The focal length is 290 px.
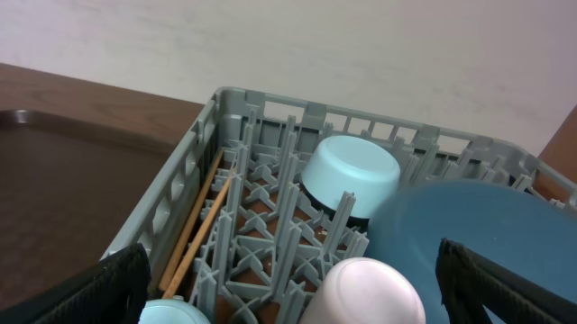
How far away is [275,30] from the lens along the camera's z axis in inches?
20.99

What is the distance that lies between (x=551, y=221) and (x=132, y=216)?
307mm

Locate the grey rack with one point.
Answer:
[270,112]

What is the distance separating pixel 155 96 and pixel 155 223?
1.480ft

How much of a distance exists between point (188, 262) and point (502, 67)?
629 mm

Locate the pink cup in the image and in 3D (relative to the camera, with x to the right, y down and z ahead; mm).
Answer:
(374,288), at (50, 72, 163)

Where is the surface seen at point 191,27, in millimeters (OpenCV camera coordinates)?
(-174, -247, 538)

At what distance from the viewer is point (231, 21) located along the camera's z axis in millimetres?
530

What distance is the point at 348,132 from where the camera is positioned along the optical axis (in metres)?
0.46

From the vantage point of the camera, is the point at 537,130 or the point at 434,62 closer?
the point at 434,62

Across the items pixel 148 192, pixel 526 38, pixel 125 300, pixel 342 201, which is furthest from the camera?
pixel 526 38

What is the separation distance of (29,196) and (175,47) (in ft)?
1.19

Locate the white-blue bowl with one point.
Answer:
(352, 175)

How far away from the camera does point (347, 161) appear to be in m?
0.32

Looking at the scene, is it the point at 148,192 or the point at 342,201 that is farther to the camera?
the point at 342,201

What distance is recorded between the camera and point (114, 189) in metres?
0.34

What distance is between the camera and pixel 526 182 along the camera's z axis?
435mm

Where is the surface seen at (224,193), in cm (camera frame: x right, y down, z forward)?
(-7.1, 3.7, 33.6)

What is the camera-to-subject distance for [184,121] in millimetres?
525

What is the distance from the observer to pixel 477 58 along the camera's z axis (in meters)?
0.54
